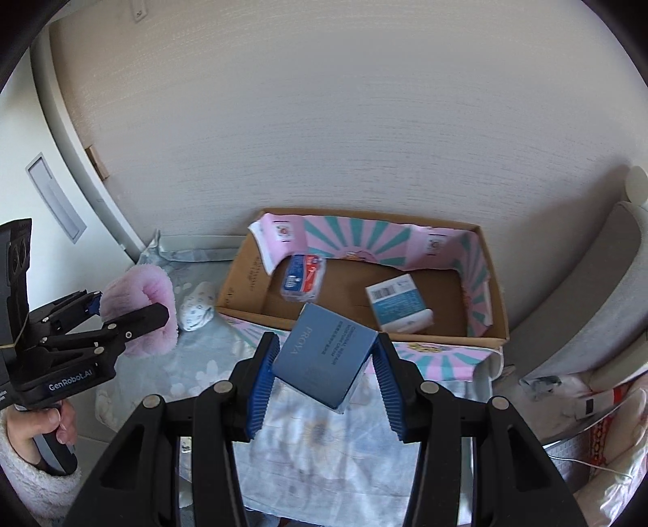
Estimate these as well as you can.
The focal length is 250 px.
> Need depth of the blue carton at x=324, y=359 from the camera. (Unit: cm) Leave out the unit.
10.0
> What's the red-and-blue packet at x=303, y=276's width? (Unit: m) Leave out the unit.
0.054
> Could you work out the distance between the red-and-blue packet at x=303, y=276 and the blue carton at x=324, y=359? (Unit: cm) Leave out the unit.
25.2
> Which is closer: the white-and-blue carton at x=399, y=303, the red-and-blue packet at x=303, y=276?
white-and-blue carton
